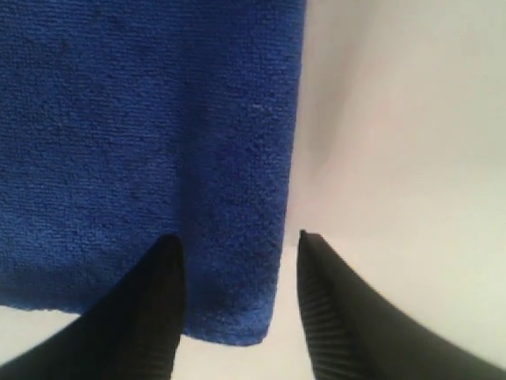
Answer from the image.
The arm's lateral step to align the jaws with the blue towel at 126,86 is 3.3 cm left.
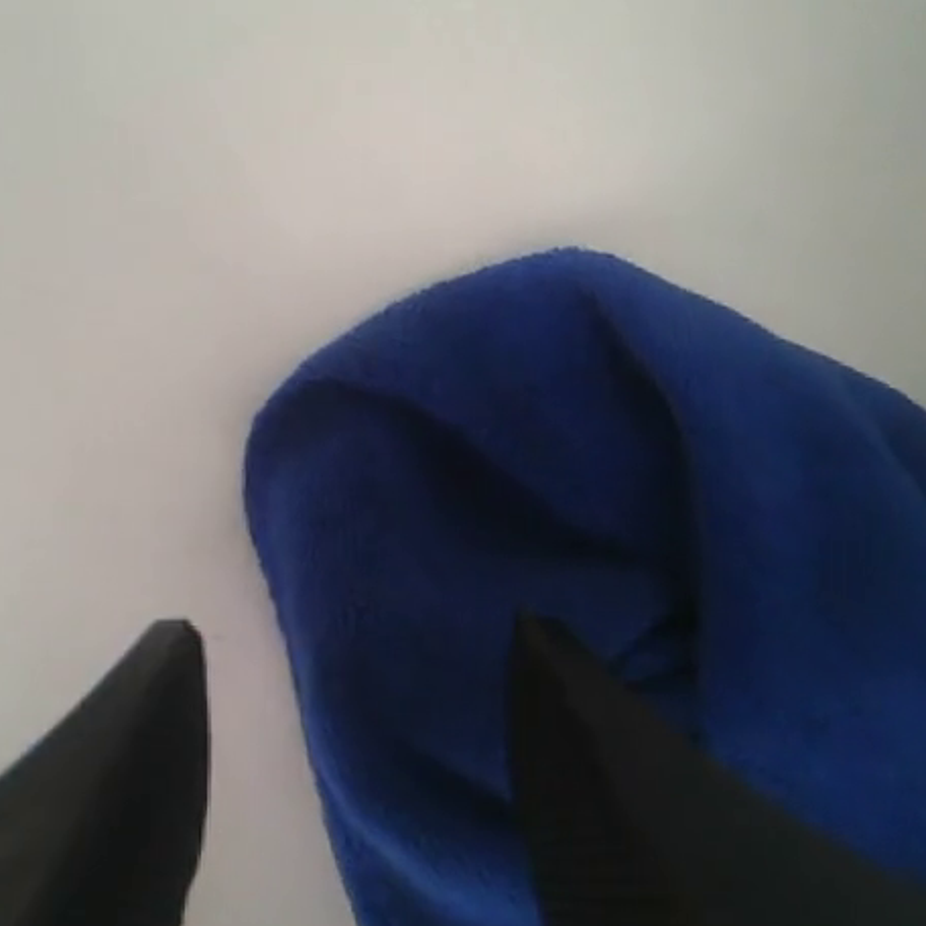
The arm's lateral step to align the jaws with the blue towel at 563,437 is 3.8 cm right.
